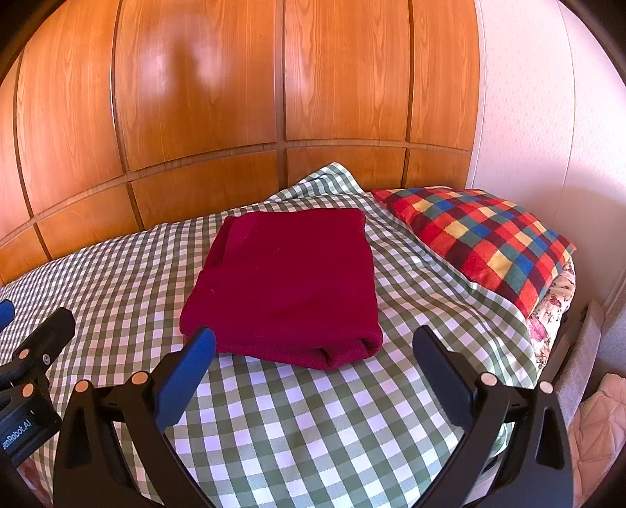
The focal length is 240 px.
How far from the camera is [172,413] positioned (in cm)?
6.2

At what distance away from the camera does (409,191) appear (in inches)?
19.38

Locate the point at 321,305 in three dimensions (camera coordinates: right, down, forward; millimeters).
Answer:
(8, 39, 205)

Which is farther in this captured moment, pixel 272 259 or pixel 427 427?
pixel 272 259

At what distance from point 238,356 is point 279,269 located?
0.323 feet

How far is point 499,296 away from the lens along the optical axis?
248 mm

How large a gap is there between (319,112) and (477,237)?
427 millimetres

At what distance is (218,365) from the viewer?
0.673 feet

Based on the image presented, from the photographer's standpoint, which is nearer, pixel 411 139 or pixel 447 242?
pixel 447 242

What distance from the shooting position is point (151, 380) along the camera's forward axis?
0.064m

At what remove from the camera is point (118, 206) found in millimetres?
429

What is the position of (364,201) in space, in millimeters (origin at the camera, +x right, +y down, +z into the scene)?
(121, -134, 526)

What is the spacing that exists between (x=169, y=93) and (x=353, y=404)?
607 millimetres

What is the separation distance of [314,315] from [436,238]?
281mm

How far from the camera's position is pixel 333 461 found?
135 mm

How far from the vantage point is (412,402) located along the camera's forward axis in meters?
0.173

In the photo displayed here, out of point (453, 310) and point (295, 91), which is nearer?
point (453, 310)

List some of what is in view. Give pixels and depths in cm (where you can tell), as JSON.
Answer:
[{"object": "glossy wooden panelled wall", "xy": [235, 98], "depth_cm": 40.2}, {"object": "green-and-white checked bedspread", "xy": [313, 422], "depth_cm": 16.4}, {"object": "floral fabric", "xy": [552, 309]}, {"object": "pale papered wall", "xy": [524, 98]}, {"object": "multicoloured checked pillow", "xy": [481, 238], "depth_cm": 31.3}]
